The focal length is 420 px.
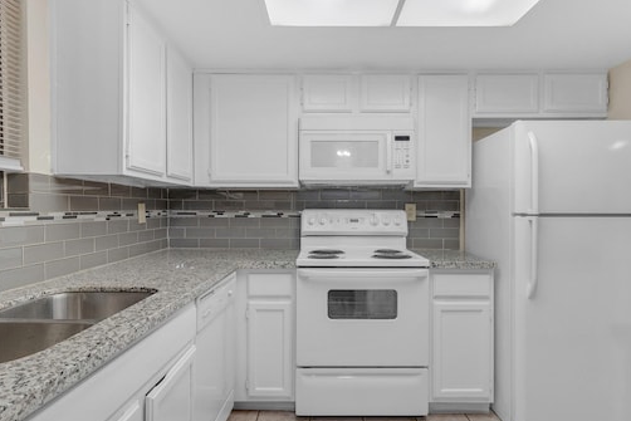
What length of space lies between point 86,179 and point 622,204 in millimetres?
2722

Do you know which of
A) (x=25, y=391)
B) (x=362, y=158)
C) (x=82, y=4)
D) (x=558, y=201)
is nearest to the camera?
(x=25, y=391)

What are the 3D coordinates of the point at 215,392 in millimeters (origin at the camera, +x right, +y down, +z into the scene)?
(-485, 888, 2014)

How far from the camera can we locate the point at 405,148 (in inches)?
106

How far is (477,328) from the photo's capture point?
246 cm

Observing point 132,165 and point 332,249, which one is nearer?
point 132,165

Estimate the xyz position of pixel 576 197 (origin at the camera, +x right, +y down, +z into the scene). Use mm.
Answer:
(1376, -65, 2190)

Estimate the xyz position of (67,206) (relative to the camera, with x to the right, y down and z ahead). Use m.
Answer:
(-1.17, -0.02, 1.96)

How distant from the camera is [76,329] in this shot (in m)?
1.30

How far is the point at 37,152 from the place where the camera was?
1.72 meters

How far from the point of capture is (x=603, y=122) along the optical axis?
2202mm

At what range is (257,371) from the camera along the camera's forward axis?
8.05 ft

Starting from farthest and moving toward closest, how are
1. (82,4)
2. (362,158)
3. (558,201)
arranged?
(362,158) → (558,201) → (82,4)

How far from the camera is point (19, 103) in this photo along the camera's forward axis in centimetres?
166

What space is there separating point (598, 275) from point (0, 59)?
2906 mm

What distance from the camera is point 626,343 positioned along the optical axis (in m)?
2.19

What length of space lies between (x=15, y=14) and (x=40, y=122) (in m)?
0.42

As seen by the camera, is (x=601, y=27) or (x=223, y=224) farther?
(x=223, y=224)

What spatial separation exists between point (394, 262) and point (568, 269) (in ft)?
2.99

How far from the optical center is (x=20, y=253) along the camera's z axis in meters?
1.66

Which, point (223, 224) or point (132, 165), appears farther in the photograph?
point (223, 224)

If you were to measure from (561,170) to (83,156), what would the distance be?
2.33 metres

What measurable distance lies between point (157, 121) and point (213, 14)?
23.8 inches
